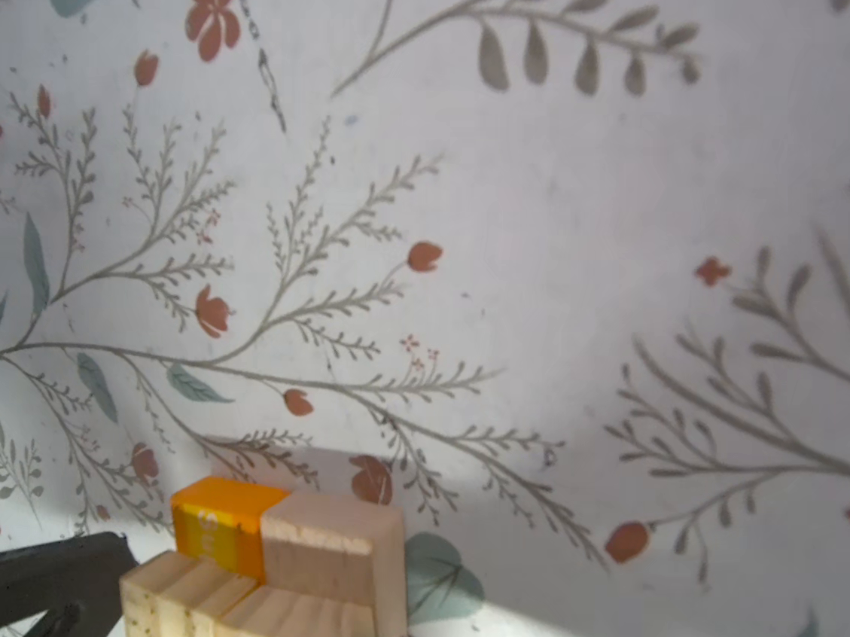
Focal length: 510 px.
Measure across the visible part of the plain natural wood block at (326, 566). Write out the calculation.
True size ~ 3.1 cm
Endpoints: (266, 568), (404, 565)
Size in pixels = sqrt((404 - 266)**2 + (568 - 565)**2) = 138 px
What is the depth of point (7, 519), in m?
0.20
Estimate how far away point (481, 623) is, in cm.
10.8
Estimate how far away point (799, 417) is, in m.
0.08
